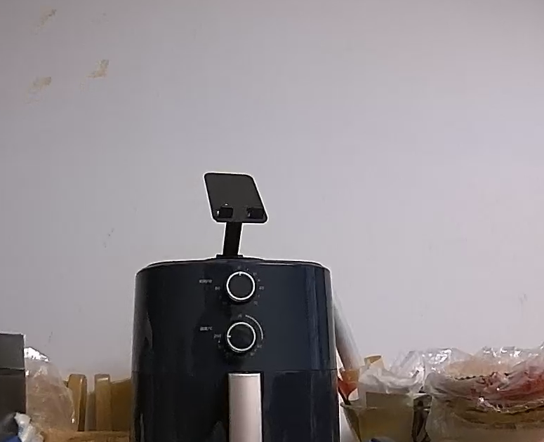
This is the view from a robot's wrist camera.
Measured from the camera, the point at [308, 179] is 1121 mm away.
The distance between the lens and the point at [201, 107] is 1131 mm.
Taking depth into account, the point at [308, 179] and the point at [122, 19] are 592 mm apart.
Between the point at [243, 54] and the point at [118, 248], the one closer to the camera is the point at [118, 248].
From the look of it, the point at [306, 184] is 1117 mm from the camera.
The distance from the camera to the point at [315, 153] is 1140 mm.
Taking depth into account, the point at [118, 248] and the point at [315, 153] are 467 mm apart.
